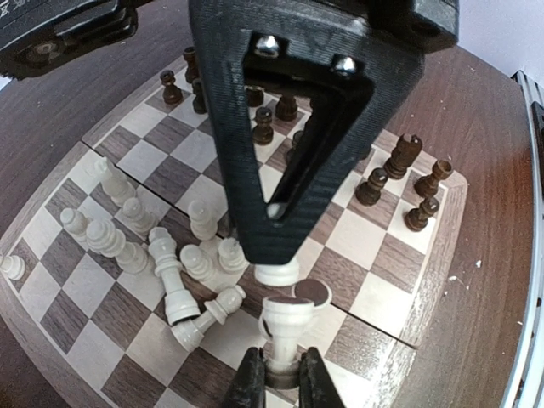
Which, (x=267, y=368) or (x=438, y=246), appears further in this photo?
(x=438, y=246)

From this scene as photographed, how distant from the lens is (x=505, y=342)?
0.165 meters

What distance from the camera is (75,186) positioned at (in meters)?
0.173

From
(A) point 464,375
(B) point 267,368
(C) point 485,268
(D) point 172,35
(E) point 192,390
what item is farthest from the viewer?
(D) point 172,35

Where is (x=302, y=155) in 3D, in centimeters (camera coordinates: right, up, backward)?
(0.7, 1.9, -9.5)

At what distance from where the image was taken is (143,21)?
13.05 inches

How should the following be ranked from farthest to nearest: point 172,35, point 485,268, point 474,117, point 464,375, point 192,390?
point 172,35, point 474,117, point 485,268, point 464,375, point 192,390

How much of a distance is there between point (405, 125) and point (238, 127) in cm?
23.8

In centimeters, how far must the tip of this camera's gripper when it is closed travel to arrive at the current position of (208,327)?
5.6

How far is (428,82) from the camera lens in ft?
0.975

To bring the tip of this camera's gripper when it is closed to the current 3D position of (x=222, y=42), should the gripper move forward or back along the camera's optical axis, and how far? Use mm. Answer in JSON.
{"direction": "back", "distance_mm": 36}

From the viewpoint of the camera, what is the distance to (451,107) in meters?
0.280

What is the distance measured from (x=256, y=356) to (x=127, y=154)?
17.2 centimetres

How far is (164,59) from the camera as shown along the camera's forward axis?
282 mm

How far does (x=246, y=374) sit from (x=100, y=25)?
113 mm

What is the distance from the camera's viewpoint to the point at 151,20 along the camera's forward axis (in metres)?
0.332

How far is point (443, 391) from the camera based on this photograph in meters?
0.150

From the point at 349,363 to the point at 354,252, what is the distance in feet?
0.213

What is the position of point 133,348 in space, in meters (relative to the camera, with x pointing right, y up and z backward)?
(-0.081, -0.075, -0.132)

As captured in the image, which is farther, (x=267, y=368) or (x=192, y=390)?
(x=192, y=390)

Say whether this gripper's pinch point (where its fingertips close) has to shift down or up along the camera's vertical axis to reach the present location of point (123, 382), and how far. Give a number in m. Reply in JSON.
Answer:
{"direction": "down", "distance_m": 0.040}

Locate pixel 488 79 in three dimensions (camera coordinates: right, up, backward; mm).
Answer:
(322, 206, -330)

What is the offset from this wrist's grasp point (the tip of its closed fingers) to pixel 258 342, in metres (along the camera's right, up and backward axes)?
(-0.012, -0.015, -0.047)

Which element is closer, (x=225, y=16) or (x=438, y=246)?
(x=225, y=16)

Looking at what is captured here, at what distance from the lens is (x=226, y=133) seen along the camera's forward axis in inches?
2.73

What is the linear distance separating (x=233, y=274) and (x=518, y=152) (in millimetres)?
352

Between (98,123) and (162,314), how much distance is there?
16.9cm
